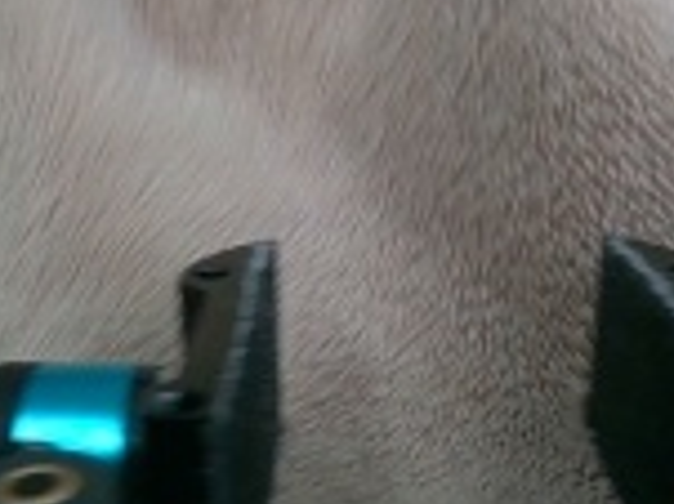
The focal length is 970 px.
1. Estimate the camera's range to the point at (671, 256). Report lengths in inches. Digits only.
4.2
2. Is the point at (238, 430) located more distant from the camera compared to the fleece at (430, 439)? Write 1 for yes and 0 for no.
0
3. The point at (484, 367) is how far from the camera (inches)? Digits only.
5.5
